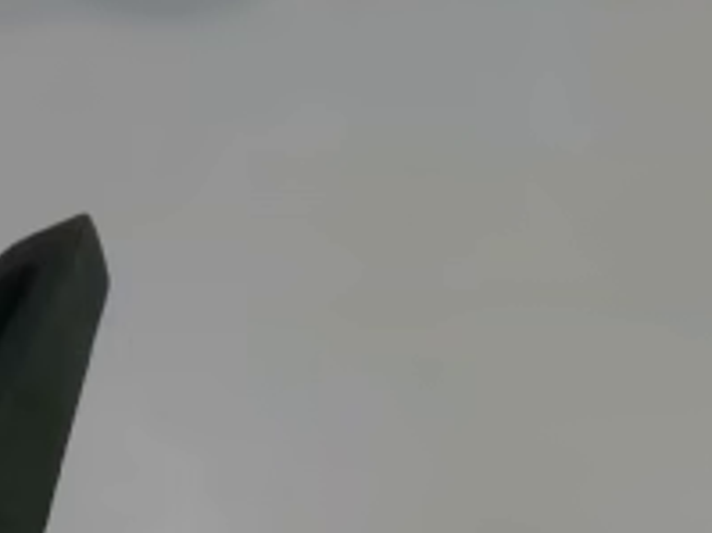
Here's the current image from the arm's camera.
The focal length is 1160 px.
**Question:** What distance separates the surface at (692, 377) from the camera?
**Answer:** 29.7 cm

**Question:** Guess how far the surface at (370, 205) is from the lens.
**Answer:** 35.8 cm

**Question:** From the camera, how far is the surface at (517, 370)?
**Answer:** 30.3 cm

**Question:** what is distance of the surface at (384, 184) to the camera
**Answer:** 36.5 cm

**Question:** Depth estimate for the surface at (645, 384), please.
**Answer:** 29.6 cm

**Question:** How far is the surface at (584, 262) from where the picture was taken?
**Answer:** 33.2 cm

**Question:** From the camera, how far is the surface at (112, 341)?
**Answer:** 32.1 cm

